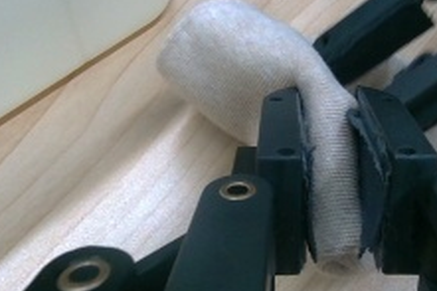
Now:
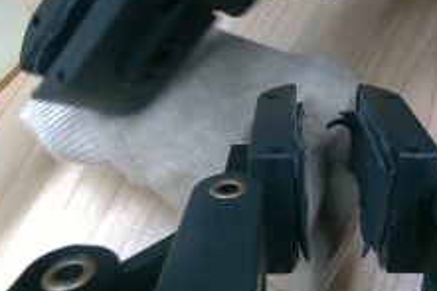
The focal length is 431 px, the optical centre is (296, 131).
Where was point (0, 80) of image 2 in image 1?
[142, 27]
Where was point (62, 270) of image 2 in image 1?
on the gripper
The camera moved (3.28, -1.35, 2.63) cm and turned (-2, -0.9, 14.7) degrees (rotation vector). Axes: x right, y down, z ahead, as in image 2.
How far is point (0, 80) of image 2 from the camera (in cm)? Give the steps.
In image 1: (142, 27)
Lens distortion: small
Without the rotation = (142, 27) rotated by (2, 0.9, -14.7) degrees = (125, 54)
Disparity in x = 125 - 0 = 125 px
Pixels from centre = 125 - 296 = -171 px
Depth = (focal length * move right - pixels from centre * move ahead) / disparity = (431 * 3.28 - (-171) * 2.63) / 125 = (1413.68 - (-449.73)) / 125 = 1863.41 / 125 = 14.9 cm
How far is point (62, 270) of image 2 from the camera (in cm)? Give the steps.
In image 1: it moves with the camera, so can't triangulate
Estimated depth: about 5.8 cm
